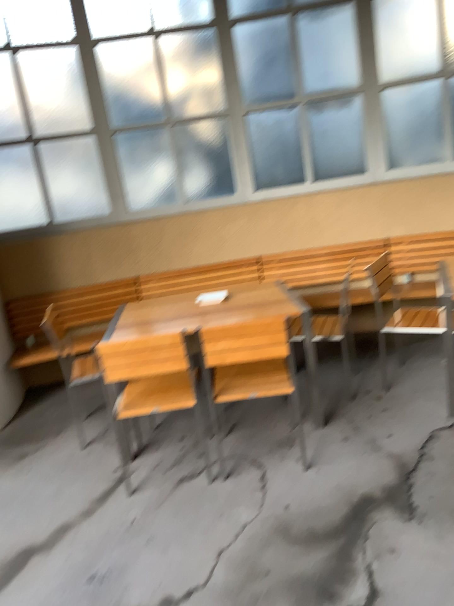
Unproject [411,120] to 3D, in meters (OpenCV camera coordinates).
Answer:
(1.54, -1.45, 4.16)

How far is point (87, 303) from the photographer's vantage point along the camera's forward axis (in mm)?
4227

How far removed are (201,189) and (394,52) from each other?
1.93 metres

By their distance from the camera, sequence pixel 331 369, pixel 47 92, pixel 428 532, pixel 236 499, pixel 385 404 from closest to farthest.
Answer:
1. pixel 428 532
2. pixel 236 499
3. pixel 385 404
4. pixel 331 369
5. pixel 47 92

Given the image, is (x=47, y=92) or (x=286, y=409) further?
(x=47, y=92)

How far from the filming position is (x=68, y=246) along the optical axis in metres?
4.19

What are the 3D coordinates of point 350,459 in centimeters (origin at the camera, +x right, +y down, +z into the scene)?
(65, 86, 264)

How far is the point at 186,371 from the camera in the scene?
2525 millimetres

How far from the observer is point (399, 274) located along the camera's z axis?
4211mm

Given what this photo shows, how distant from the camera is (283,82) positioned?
4.23 metres

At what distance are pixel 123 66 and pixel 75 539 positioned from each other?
3548 mm

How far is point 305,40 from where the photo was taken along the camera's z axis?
4125 mm

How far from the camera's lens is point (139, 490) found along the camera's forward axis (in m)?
2.65

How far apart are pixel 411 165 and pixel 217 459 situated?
296 cm

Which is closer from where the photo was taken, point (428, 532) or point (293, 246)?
point (428, 532)

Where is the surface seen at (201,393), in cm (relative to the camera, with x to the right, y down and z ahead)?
(-13, 50, 263)

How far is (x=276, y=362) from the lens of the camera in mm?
2742

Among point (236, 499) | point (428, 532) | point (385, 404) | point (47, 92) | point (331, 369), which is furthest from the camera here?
point (47, 92)

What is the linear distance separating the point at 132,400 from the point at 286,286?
204cm

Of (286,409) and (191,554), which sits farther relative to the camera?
(286,409)

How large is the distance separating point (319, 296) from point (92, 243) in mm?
1948

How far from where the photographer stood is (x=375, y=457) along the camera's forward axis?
2631 millimetres

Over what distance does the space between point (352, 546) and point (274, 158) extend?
10.7 ft
